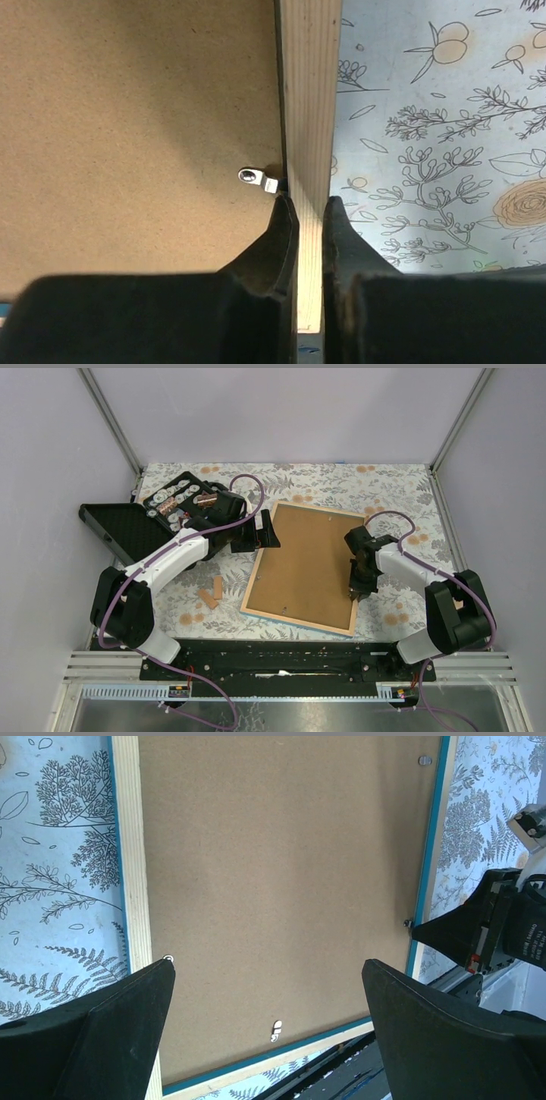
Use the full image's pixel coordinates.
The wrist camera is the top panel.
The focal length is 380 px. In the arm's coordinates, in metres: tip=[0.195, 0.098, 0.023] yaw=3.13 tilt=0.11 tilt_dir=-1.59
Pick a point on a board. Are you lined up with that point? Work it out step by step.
Board: pixel (95, 100)
Where the gripper would land: (311, 169)
Error right in the image ~ -0.075 m
Error up in the image ~ 0.040 m
Image right, in the arm's axes = (cos(yaw), sin(yaw)) = (cos(3.13), sin(3.13)) = (-1.000, 0.012)
Image up, in the arm's axes = (-sin(yaw), cos(yaw)) = (-0.012, -1.000)
Move = error right * image right + error up * image up = -0.075 * (-1.000, 0.012) + 0.040 * (-0.012, -1.000) = (0.075, -0.041) m
Goal = tip + move = (0.195, 0.098) + (0.075, -0.041) = (0.270, 0.057) m
Length of the move = sqrt(0.075**2 + (-0.041)**2) = 0.085 m
Lined up (within 0.02 m)? 0.085 >= 0.02, so no
